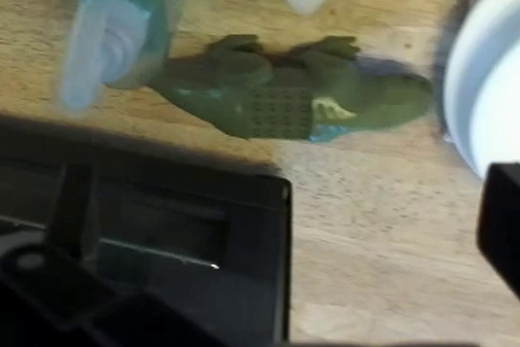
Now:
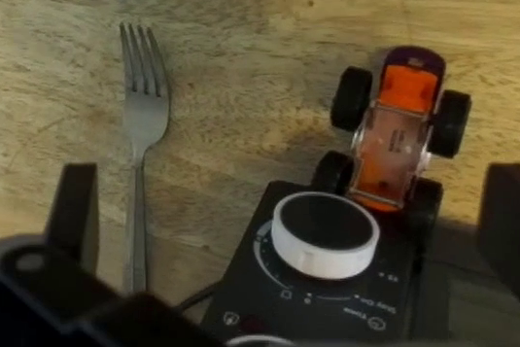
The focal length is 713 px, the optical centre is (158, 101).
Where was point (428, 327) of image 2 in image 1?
out of view
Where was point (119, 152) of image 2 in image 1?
out of view
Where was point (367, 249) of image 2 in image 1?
out of view
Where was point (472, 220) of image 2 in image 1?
out of view
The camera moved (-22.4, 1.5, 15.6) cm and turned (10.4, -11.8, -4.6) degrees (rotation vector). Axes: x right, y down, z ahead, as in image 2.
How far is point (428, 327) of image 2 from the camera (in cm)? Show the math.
Match in image 1: out of view, so can't triangulate
Depth ≈ 27.0 cm
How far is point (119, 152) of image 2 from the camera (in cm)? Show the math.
Match in image 1: out of view, so can't triangulate
Depth ≈ 40.4 cm
